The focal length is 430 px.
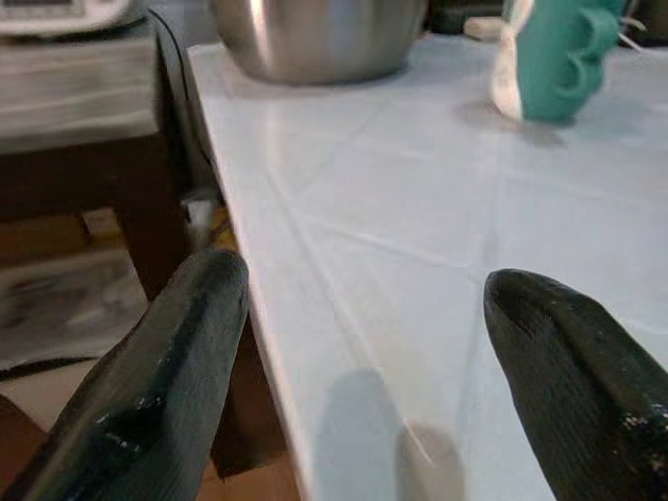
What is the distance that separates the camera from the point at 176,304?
2.89 inches

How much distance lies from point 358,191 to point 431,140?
0.098 metres

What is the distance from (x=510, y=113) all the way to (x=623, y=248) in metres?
0.175

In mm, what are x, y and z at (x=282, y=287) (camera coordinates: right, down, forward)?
(-25, 16, 184)

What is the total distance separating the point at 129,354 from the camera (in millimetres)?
64

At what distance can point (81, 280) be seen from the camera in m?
0.888

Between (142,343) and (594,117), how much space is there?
15.60 inches

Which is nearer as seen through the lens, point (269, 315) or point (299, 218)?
point (269, 315)

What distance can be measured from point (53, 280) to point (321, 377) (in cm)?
95.9

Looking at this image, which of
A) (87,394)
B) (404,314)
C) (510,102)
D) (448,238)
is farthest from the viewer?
(510,102)

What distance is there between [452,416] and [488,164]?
0.638 feet

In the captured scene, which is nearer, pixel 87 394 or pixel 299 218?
pixel 87 394

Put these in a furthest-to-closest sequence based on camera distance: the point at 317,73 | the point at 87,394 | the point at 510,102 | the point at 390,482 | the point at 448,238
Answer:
the point at 317,73, the point at 510,102, the point at 448,238, the point at 390,482, the point at 87,394

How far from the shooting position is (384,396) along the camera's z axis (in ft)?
0.460

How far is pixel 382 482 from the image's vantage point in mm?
118

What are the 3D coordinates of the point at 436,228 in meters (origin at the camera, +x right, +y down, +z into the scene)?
(0.050, -0.011, 0.220)

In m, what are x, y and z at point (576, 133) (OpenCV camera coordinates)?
(0.181, -0.089, 0.325)

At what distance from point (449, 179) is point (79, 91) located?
0.391 metres

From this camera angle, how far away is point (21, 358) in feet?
2.495

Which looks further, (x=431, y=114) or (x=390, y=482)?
(x=431, y=114)

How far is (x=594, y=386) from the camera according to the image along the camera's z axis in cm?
6.3

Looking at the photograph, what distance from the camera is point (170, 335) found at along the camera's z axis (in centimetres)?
6.6

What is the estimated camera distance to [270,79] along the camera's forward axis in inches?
17.61
